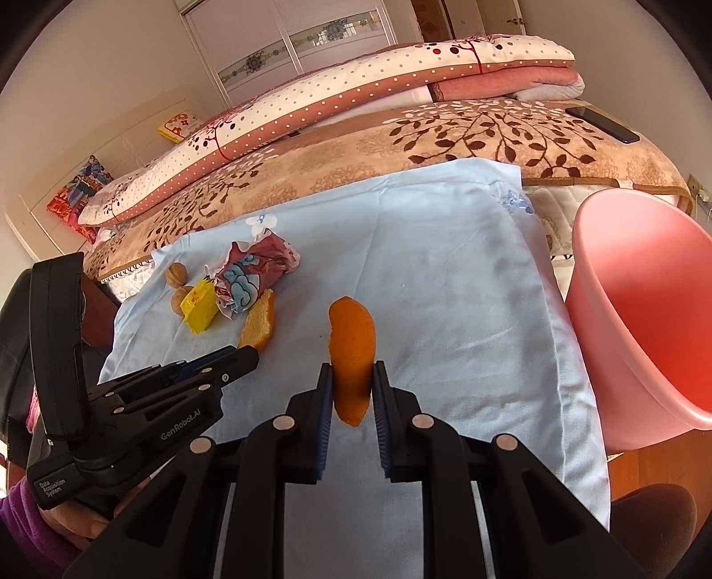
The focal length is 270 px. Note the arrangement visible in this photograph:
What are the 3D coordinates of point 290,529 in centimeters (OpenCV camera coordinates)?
(-3.6, 13.0, 11.4)

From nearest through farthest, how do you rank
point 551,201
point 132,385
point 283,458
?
point 283,458 → point 132,385 → point 551,201

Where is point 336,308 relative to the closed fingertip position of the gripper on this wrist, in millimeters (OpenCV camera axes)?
(-10, -33, 8)

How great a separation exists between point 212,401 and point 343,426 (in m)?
0.078

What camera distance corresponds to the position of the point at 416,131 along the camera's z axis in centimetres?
35.5

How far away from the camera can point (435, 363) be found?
0.159 metres

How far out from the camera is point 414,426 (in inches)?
3.01

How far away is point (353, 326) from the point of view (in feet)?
0.419

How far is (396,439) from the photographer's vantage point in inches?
2.93

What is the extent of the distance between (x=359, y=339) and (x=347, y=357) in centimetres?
1.0

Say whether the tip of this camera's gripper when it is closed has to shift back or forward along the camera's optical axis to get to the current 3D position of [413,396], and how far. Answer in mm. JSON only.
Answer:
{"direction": "back", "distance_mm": 34}

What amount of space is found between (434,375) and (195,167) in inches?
29.90

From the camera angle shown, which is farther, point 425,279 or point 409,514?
point 425,279

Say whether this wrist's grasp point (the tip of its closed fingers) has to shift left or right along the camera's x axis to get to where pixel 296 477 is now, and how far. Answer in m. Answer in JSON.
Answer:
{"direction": "left", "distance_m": 0.017}

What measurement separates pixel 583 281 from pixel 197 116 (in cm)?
249.1

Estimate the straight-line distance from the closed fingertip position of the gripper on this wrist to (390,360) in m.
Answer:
0.047

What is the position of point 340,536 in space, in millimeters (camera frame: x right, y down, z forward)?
(-7, 124, 107)

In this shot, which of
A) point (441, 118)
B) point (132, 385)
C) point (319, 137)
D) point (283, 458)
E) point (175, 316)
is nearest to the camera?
point (283, 458)

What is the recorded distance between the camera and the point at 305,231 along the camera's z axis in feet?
0.958

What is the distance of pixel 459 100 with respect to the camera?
421 millimetres

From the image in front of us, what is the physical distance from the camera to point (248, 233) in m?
0.325

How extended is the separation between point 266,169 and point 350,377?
470mm

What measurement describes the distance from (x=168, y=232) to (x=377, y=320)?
1.729 feet

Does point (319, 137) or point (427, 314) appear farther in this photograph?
point (319, 137)

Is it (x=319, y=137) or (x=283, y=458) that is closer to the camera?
(x=283, y=458)

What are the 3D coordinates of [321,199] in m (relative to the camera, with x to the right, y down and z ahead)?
(-0.038, -0.121, 0.305)

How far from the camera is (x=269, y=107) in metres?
0.472
